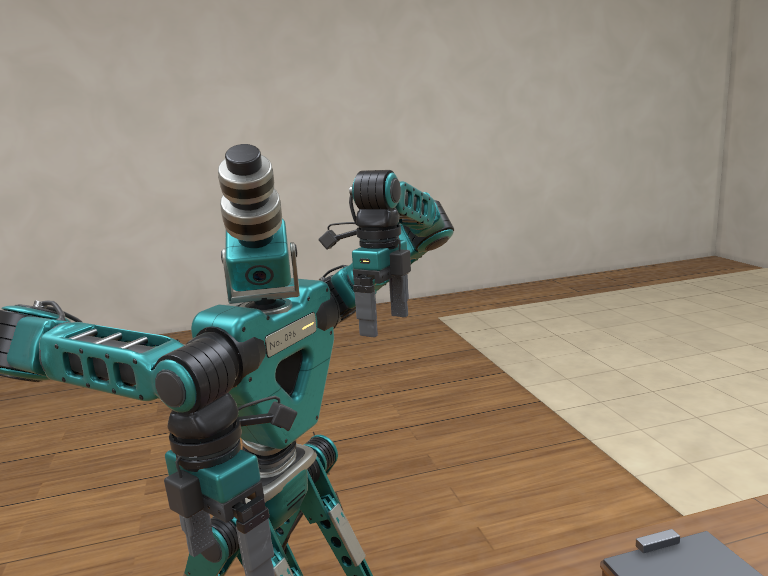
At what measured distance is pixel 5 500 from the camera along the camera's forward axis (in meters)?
2.739

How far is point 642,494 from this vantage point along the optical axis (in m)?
2.500

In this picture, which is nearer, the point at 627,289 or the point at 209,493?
the point at 209,493

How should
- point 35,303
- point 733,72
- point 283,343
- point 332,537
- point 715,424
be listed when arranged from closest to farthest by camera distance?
point 35,303, point 283,343, point 332,537, point 715,424, point 733,72

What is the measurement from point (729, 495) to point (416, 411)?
4.825 feet

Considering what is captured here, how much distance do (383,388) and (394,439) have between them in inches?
23.48

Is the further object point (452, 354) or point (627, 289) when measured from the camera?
point (627, 289)

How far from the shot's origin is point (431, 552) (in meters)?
2.248

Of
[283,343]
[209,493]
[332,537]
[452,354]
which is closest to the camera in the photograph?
[209,493]

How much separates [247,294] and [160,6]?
3858mm

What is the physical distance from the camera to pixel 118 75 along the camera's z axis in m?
4.316

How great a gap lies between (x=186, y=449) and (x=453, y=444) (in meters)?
2.490

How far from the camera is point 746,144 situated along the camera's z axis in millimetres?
5574

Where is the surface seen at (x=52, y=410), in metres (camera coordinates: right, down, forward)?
(-1.908, 0.705, 3.604)

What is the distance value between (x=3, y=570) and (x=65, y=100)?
123.39 inches

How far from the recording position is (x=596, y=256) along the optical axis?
18.802 feet

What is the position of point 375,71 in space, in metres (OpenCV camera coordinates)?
(-0.065, -1.654, 4.786)

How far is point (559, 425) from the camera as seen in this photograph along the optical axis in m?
3.075

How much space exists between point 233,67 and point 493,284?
9.052 feet

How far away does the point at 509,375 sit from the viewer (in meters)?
3.665

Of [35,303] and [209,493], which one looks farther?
[35,303]

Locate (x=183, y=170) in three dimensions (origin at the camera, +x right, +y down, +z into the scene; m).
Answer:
(-1.466, -0.859, 4.579)

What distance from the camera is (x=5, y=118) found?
419.4cm
